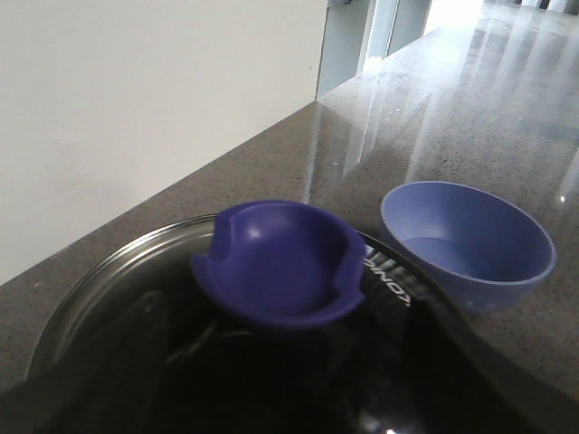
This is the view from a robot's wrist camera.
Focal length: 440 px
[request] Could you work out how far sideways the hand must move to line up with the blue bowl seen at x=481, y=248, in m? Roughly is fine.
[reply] Right 0.20 m.
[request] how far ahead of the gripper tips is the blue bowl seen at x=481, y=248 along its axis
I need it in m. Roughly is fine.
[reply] Roughly 0.31 m.
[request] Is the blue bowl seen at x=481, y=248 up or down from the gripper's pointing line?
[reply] Down.
